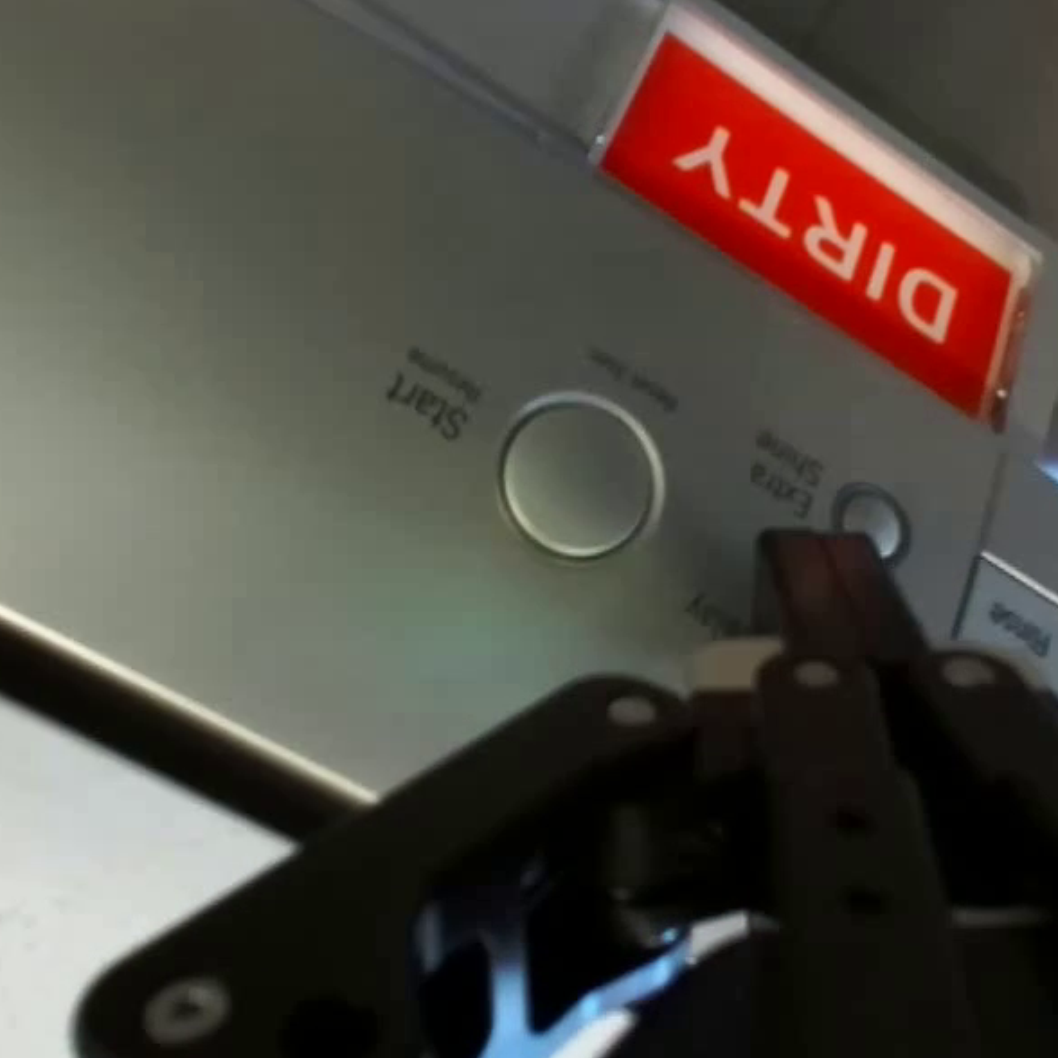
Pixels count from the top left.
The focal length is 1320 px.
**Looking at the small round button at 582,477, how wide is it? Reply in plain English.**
A gripper closing on the small round button at 582,477 needs an opening of about 0.8 inches.

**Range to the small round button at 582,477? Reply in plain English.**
The small round button at 582,477 lies at roughly 6.8 inches from the camera.

